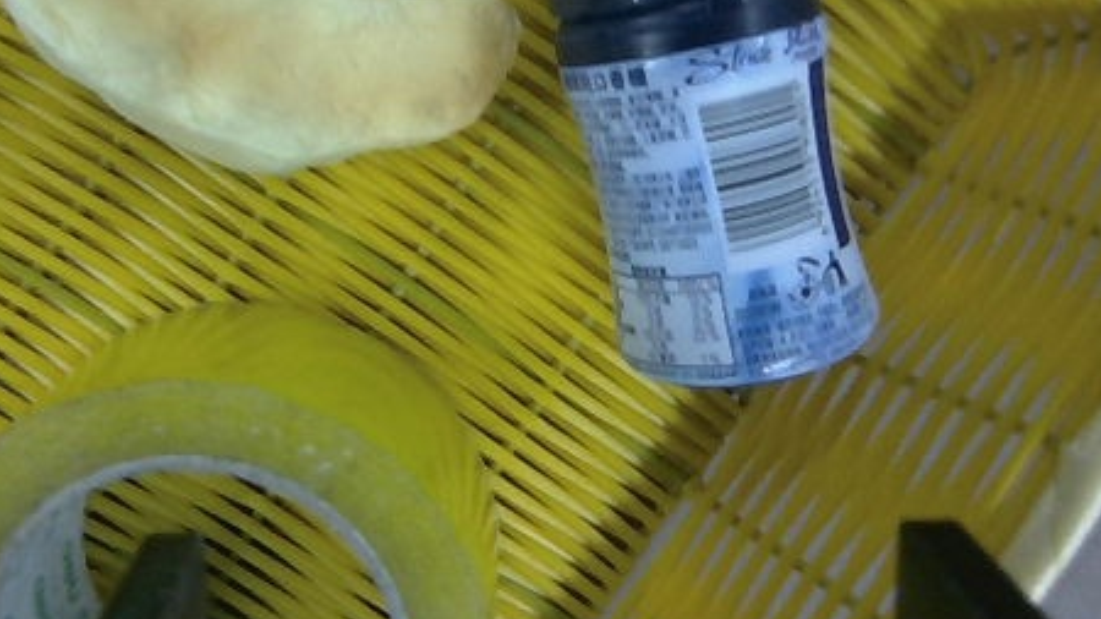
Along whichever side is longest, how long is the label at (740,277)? 2.3in
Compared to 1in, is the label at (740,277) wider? yes
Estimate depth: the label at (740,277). 7.8in
